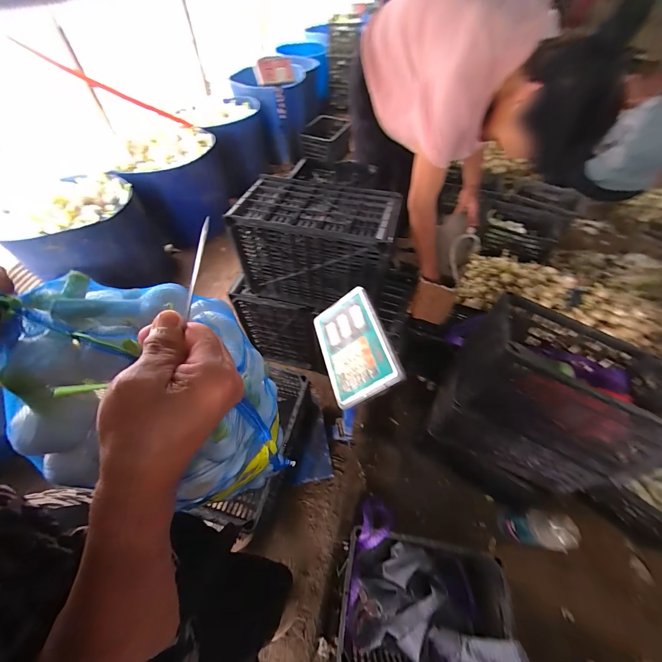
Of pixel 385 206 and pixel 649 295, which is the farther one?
pixel 649 295

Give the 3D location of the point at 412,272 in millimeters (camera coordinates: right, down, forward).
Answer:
(301, -215, 1035)

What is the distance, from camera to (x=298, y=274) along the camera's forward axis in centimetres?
83.7

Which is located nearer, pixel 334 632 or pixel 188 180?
pixel 334 632

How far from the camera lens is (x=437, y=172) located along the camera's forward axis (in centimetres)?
81.4

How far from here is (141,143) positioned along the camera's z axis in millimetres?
1395

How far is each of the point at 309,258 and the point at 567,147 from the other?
2.284 feet

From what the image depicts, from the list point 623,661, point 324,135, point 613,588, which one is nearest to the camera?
point 623,661

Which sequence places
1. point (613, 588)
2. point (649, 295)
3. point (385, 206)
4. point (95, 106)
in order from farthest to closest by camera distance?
point (649, 295), point (95, 106), point (613, 588), point (385, 206)

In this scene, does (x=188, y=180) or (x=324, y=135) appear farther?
(x=324, y=135)

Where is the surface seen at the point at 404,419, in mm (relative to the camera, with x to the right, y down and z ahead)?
(336, 404, 1288)

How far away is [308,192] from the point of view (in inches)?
31.58

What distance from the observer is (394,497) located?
42.79 inches

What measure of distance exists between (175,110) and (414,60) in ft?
5.693

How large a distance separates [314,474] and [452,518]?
0.577m

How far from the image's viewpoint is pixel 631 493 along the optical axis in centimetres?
98.0

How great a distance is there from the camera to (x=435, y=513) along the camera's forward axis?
108.0 centimetres

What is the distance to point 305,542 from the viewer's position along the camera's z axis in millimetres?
942

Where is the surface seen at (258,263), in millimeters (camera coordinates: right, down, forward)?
(-219, -206, 857)

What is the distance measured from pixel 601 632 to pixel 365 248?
142.7 cm

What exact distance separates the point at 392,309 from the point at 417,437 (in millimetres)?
653

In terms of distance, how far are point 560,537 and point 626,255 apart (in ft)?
6.929

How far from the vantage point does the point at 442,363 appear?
1.250 m
